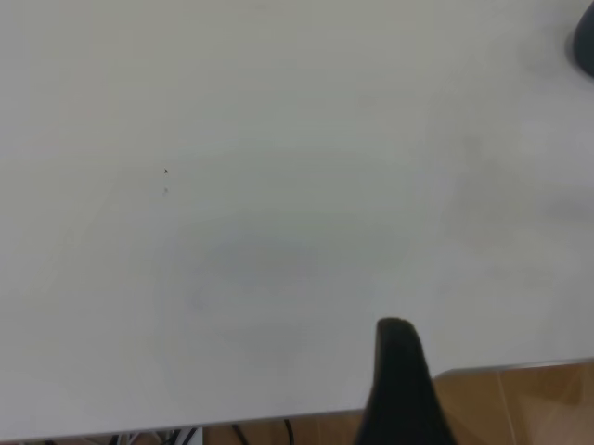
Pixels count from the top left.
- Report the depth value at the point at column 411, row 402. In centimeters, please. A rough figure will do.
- I'd say 9 centimeters.
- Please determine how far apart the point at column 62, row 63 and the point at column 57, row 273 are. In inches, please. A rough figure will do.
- Just about 9 inches.
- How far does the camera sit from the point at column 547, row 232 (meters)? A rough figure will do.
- 0.52 meters or so.
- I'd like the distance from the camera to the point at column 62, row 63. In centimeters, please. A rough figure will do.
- It's about 59 centimeters away.
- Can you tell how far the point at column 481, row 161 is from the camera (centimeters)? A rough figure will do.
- Its depth is about 55 centimeters.
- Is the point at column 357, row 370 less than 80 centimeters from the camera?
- Yes
